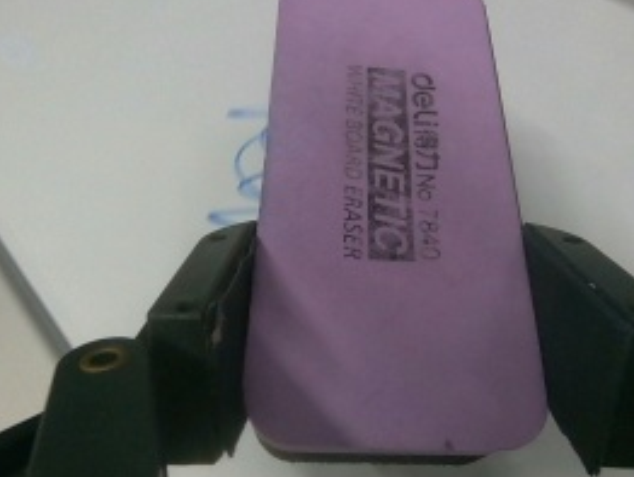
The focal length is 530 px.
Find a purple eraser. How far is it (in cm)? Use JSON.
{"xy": [390, 369], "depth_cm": 8.3}
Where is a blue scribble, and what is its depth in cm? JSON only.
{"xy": [248, 182], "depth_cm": 18.3}
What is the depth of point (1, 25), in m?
0.24
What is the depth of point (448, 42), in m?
0.12
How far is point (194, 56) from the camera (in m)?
0.22
